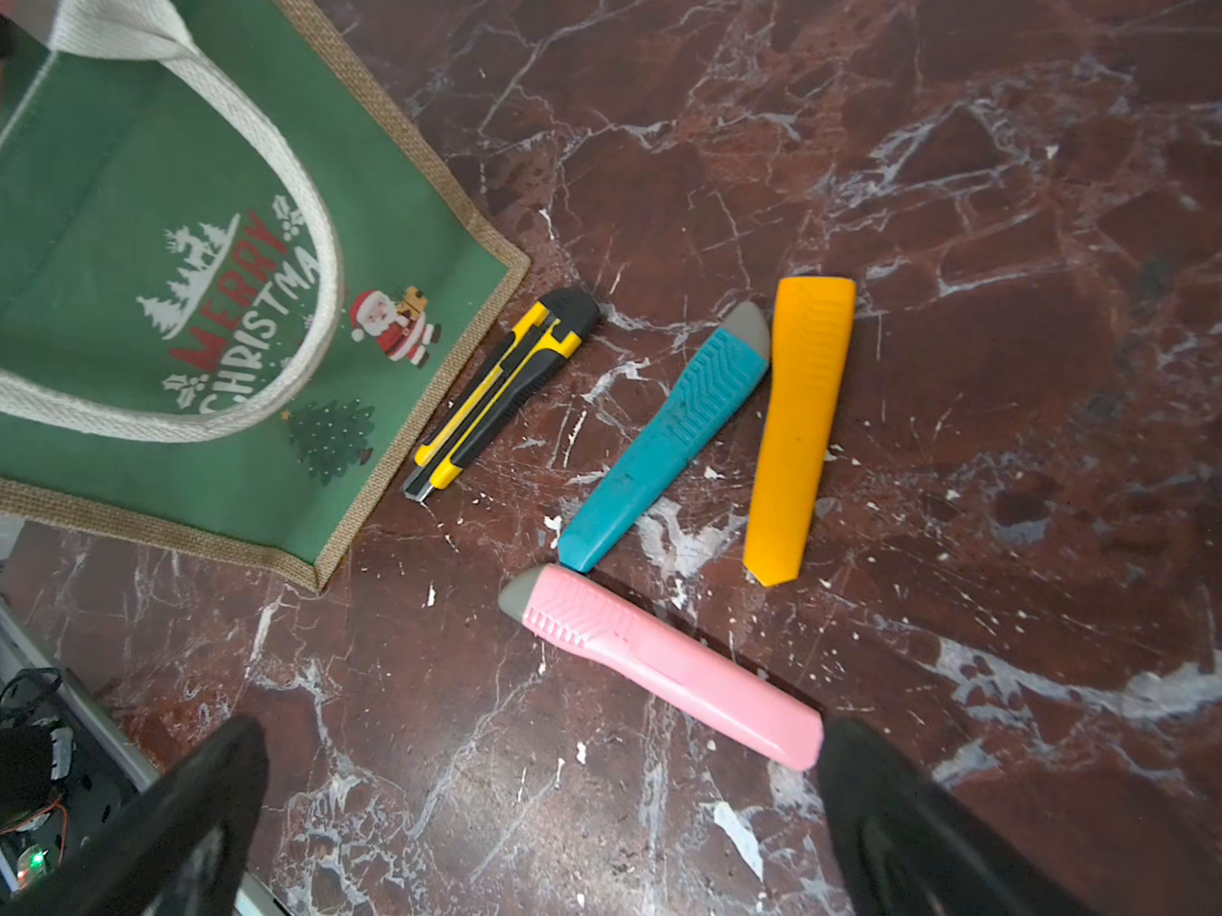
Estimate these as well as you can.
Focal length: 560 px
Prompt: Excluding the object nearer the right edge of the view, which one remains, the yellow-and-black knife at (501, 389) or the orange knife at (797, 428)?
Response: the yellow-and-black knife

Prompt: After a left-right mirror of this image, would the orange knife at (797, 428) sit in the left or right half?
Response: left

